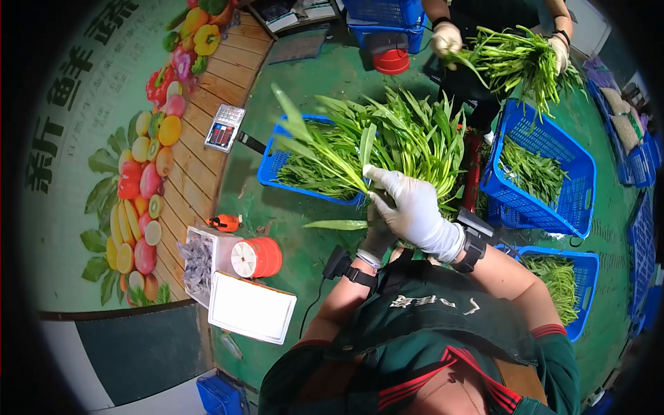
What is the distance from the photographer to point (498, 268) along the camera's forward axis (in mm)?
236

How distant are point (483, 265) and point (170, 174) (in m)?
1.968

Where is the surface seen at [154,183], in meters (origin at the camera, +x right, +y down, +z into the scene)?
(-1.557, -0.250, 1.195)

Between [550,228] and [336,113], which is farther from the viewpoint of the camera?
[550,228]

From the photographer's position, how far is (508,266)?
23.1cm

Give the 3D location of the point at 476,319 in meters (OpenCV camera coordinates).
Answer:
(0.140, 0.112, 0.176)

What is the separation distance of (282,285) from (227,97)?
179.6 cm

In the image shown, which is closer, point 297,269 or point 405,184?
point 405,184

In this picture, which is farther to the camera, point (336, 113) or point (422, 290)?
point (336, 113)

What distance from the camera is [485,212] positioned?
1.083 m

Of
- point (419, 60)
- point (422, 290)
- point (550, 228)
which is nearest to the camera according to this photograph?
point (422, 290)

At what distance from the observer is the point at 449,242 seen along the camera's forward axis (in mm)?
252

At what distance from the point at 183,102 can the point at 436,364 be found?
210.7 cm

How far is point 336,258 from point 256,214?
1.382 meters

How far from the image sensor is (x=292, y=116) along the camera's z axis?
0.992ft

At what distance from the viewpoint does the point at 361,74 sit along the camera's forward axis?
1.449 metres

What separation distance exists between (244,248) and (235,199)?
650 mm

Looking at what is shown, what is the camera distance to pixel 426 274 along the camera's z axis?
1.285 ft

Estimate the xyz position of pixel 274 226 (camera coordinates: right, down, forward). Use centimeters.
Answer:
(-53.5, 9.1, 153.8)

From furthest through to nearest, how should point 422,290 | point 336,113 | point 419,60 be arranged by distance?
1. point 419,60
2. point 336,113
3. point 422,290

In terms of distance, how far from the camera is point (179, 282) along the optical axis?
1422mm

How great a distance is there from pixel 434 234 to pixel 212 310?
64.23 inches

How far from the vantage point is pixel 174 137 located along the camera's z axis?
119.1cm
